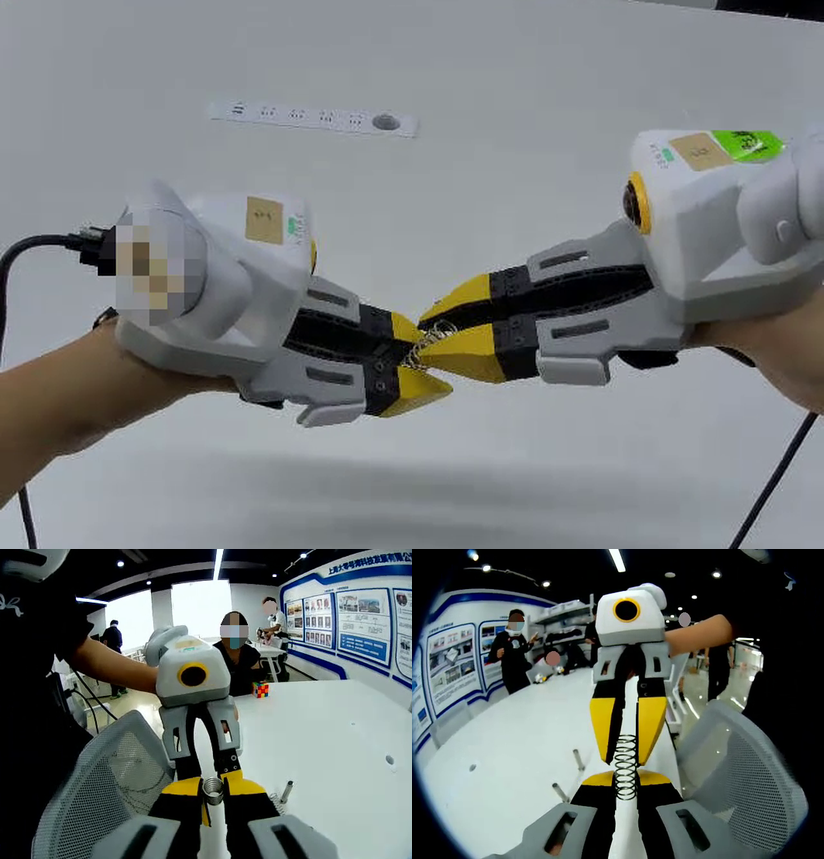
Query: How distant is the long white table at [350, 742] from point [174, 695]?
Result: Somewhere around 50.6 cm.
Query: How distant is point [234, 784] from point [271, 699]?
Result: Somewhere around 61.4 cm.
Query: How distant is point [352, 661] from point [215, 826]?
Result: Somewhere around 283.1 cm.
Query: How distant is point [123, 623] from point [292, 591]?
Result: Somewhere around 489.9 cm.
Query: What's the depth to point [215, 826]?
Result: Estimated at 22.3 cm.
Query: From the camera, how far is the long white table at [350, 742]?
Result: Roughly 33.1 cm from the viewpoint.
Query: distance camera point [271, 699]
Result: 65.0 cm from the camera.
Query: How far does point [352, 661] lie from the point of view of this shot?
Result: The camera is 170.7 cm from point [352, 661].
